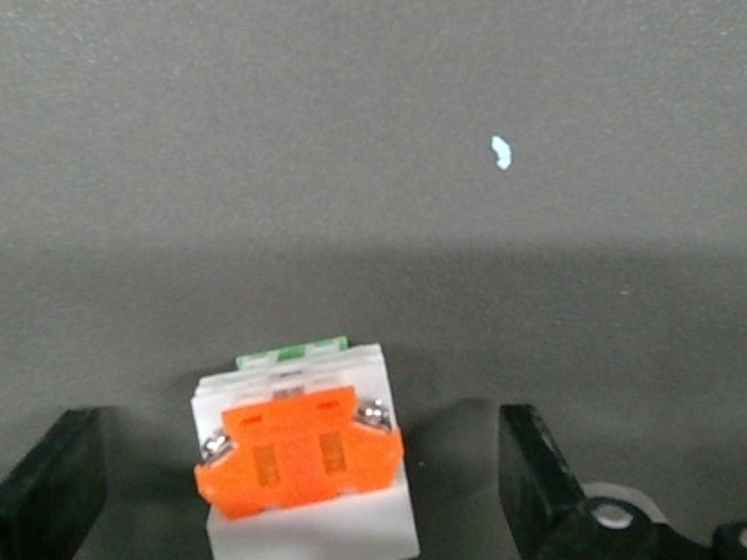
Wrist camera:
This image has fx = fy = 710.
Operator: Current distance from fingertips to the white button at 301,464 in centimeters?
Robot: ~4.1 cm
